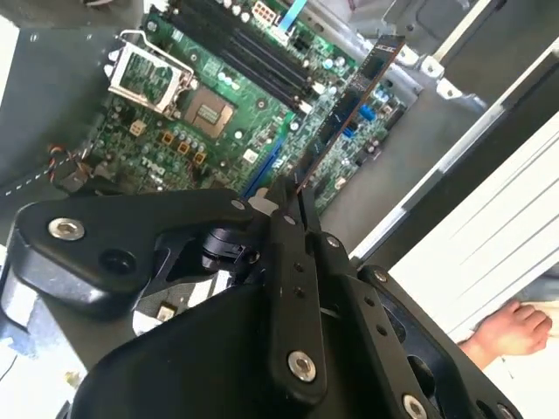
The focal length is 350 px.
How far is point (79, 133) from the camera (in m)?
0.34
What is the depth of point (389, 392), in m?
0.06
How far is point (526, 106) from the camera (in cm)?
18.2
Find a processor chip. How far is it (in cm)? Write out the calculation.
Pixel: (210, 113)
Edge pixels: (191, 101), (226, 123)
Size in pixels = sqrt((226 - 191)^2 + (123 - 101)^2) = 41 px
Physical size: about 4.0 cm
Distance from the camera = focal length * physical size / size in pixels = 350 * 4.0 / 41 = 34.1 cm
